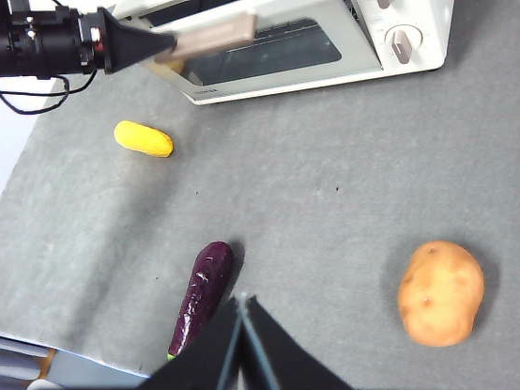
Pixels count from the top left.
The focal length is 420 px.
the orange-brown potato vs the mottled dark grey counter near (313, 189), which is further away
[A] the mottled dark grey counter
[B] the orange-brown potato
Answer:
A
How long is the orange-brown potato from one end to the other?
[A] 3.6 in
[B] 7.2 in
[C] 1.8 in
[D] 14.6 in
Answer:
A
